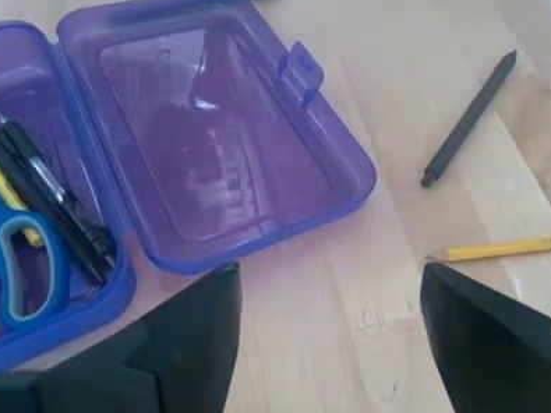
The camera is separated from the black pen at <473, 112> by 11.9 inches.
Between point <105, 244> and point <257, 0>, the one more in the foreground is point <105, 244>.
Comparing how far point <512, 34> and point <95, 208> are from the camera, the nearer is point <95, 208>.
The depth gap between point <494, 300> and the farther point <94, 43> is 9.9 inches.
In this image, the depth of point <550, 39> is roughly 13.6 inches.
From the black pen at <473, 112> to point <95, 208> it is 9.9 inches.
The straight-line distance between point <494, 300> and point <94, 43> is 13.2 inches.
